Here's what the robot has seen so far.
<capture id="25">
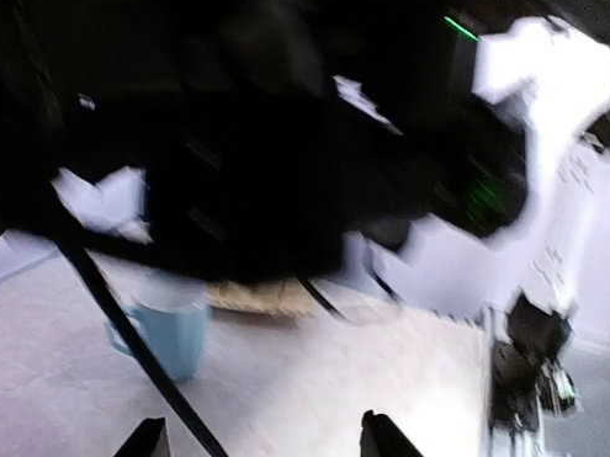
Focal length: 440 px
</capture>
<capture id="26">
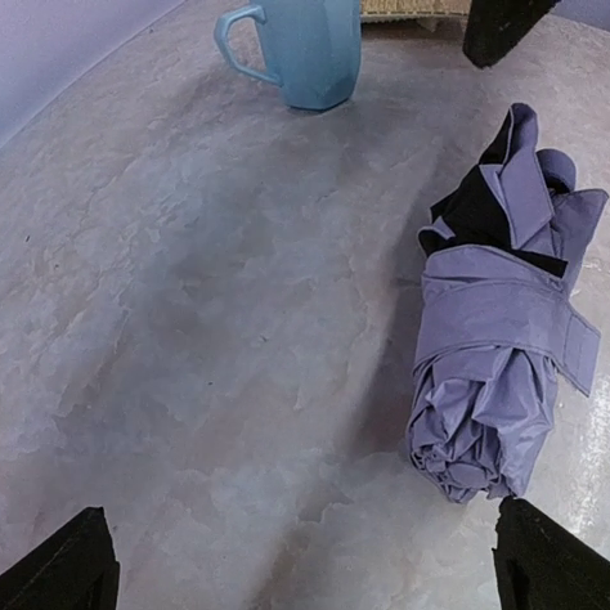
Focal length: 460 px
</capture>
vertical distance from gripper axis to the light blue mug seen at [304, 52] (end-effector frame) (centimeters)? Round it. Up by 13 cm.
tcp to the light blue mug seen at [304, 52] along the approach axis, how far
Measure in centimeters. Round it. 28 cm.
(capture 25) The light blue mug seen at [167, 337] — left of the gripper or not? Yes.
